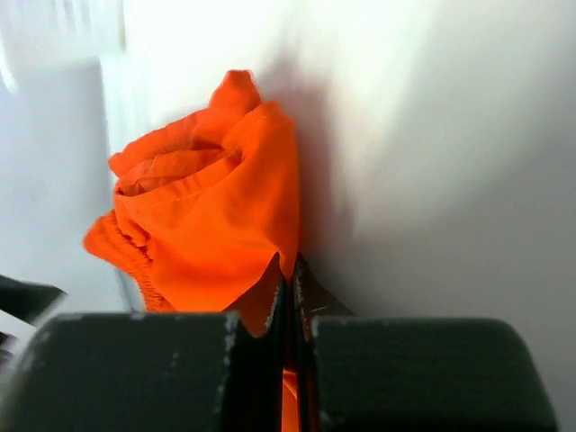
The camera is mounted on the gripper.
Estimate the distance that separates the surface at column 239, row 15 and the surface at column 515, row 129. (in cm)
14.8 centimeters

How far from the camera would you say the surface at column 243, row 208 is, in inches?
6.5 inches

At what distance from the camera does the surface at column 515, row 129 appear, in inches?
3.4 inches

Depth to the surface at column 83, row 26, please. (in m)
0.322 meters

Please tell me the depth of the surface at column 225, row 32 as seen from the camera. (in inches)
7.5 inches

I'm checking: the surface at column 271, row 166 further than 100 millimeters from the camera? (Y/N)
Y

